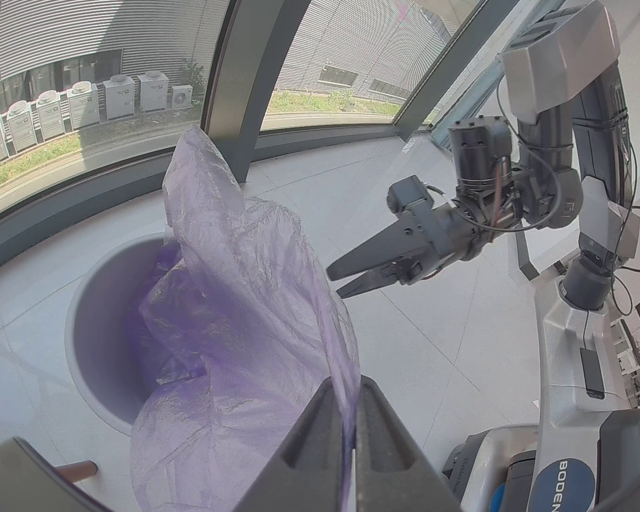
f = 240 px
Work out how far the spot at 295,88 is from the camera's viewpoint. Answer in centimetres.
Approx. 76.9cm.

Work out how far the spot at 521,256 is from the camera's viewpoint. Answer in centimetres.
Approx. 143.8cm.

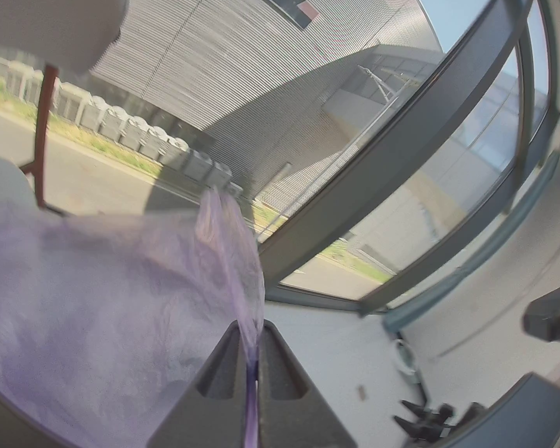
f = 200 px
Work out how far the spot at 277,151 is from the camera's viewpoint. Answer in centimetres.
Approx. 59.0cm.

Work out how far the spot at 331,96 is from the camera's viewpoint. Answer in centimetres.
Approx. 51.2cm.

